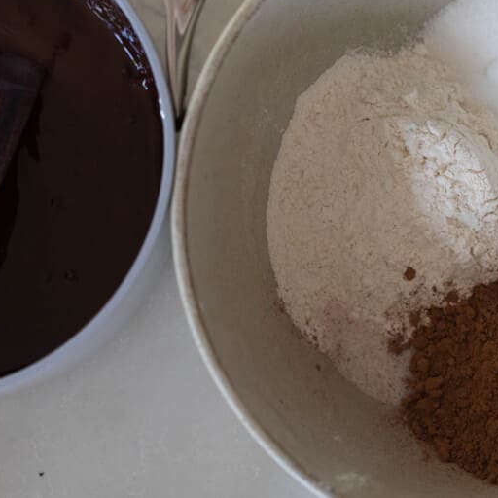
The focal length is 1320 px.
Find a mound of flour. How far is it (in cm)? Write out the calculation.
Pixel: (386, 206)
Edges: (350, 379), (419, 45)
Span in pixels = sqrt((419 - 350)^2 + (379 - 45)^2) = 341 px
Actual span: about 12.6 cm
Distance from the camera = focal length * actual span / span in pixels = 1320 * 12.6 / 341 = 48.8 cm
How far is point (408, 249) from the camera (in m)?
0.486
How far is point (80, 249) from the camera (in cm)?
47.9
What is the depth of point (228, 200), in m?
0.477
